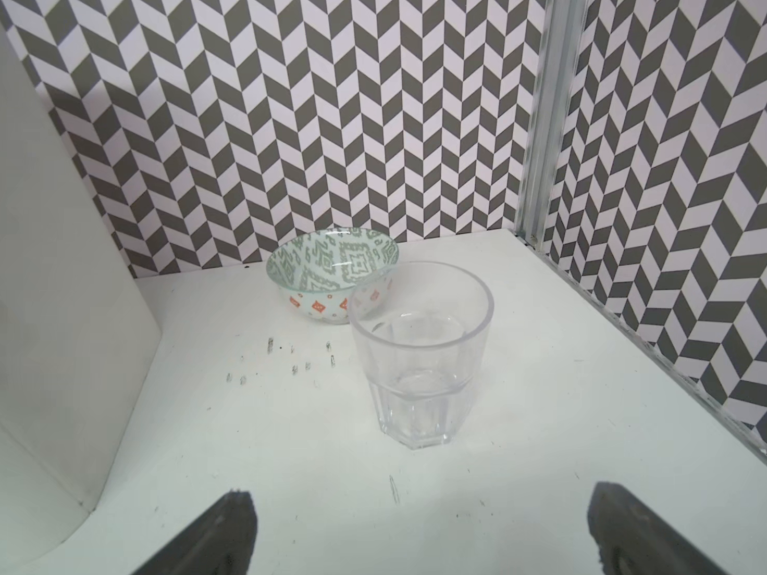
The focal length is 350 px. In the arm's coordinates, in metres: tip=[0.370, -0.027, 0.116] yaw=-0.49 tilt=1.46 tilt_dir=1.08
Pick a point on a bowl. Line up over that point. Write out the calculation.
Bowl: pixel (333, 271)
Spot straight below the gripper: below the image
Error right in the image: about -0.069 m
Error up in the image: about 0.293 m
Image right, in the arm's axes = (cos(yaw), sin(yaw)) = (cos(-0.49), sin(-0.49)) = (0.882, -0.471)
Image up, in the arm's axes = (-sin(yaw), cos(yaw)) = (0.471, 0.882)
Move = error right * image right + error up * image up = -0.069 * (0.882, -0.471) + 0.293 * (0.471, 0.882) = (0.077, 0.291) m
Goal = tip + move = (0.370, -0.027) + (0.077, 0.291) = (0.447, 0.264) m
Distance to move = sqrt(0.077^2 + 0.291^2) = 0.301 m
Lined up to begin with (within 0.02 m)? 0.301 >= 0.02, so no
